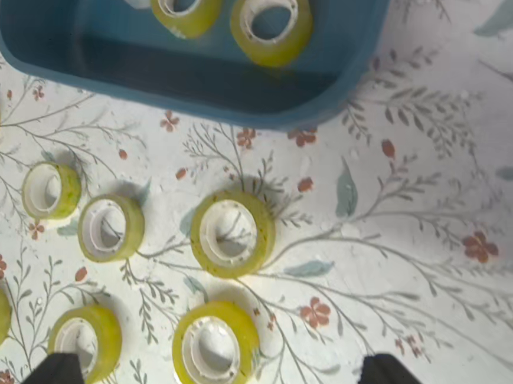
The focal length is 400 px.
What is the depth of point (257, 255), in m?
0.221
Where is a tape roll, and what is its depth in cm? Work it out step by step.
Pixel: (218, 335)
Edges: (173, 341), (253, 360)
Span in pixels = √((253 − 173)² + (360 − 341)²) = 82 px
Actual span ≈ 4.8 cm
Distance from the camera = focal length × actual span ÷ span in pixels = 400 × 4.8 ÷ 82 = 23.4 cm
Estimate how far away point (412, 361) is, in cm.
20.1
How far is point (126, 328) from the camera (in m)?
0.264
